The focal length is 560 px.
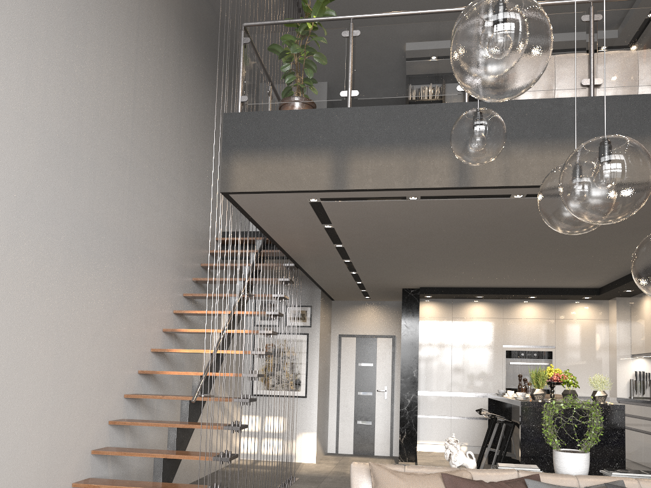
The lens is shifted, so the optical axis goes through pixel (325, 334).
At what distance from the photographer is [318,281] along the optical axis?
307 inches

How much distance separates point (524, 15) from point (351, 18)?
3304mm

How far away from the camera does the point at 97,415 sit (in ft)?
15.3

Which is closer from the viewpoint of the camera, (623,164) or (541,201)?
(623,164)

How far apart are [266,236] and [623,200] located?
163 inches

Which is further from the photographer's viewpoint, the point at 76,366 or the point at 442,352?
the point at 442,352

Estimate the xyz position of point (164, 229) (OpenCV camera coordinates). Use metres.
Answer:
(-1.69, -1.10, 5.83)

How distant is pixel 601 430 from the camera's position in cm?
502

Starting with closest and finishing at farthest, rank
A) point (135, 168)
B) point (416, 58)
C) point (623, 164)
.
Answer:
point (623, 164) → point (416, 58) → point (135, 168)

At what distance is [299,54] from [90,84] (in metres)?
1.73

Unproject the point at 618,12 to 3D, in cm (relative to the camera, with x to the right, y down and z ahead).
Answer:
(201, -220, 380)

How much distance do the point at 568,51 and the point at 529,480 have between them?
2.92 m

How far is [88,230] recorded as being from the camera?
176 inches

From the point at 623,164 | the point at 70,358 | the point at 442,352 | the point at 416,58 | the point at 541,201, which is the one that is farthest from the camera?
the point at 442,352

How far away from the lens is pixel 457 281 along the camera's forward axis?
7509 mm

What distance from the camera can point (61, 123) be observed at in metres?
4.11

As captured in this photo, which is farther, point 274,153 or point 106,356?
point 106,356

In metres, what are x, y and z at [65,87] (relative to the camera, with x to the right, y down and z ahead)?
(-1.94, -1.84, 4.15)

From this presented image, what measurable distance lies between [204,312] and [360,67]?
9.97 feet

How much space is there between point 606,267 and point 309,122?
13.4 feet

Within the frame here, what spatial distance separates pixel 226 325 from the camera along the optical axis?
14.3 feet

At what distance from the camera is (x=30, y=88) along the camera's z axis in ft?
12.4

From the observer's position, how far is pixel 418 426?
8353 mm
